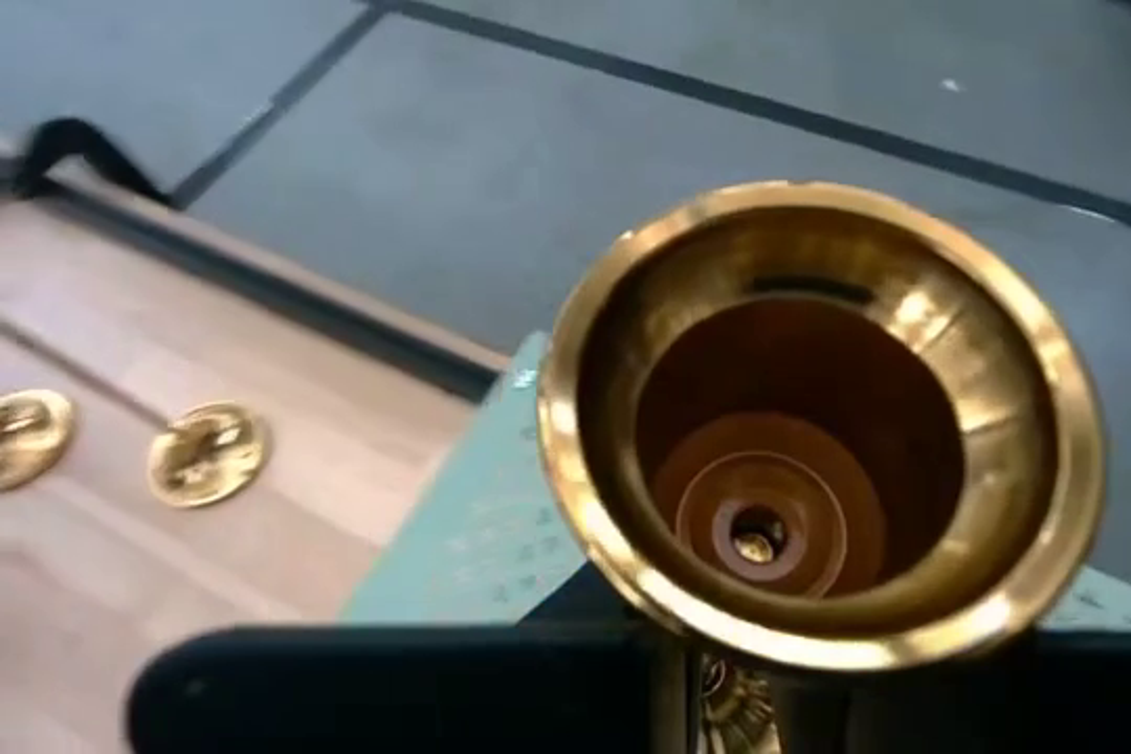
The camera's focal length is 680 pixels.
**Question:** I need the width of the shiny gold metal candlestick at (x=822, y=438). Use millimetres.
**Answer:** 52 millimetres

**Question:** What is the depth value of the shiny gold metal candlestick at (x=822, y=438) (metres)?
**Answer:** 0.092 metres

